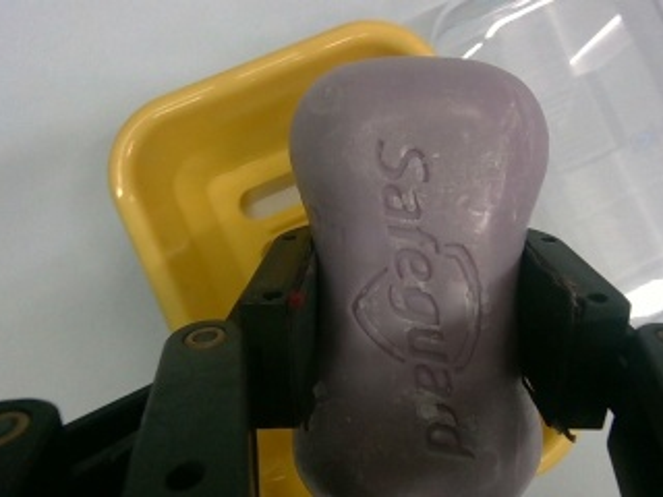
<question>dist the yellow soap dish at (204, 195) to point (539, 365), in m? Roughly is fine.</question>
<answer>Around 0.11 m.</answer>
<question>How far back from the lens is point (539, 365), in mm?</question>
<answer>It's about 76 mm away.</answer>
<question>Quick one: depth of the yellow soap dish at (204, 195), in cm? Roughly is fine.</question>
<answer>Close to 14 cm.</answer>
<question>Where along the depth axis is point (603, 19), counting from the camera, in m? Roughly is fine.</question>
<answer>Approximately 0.15 m.</answer>
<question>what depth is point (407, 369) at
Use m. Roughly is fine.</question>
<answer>It's roughly 0.07 m from the lens.</answer>
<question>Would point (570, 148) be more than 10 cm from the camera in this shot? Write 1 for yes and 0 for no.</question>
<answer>1</answer>
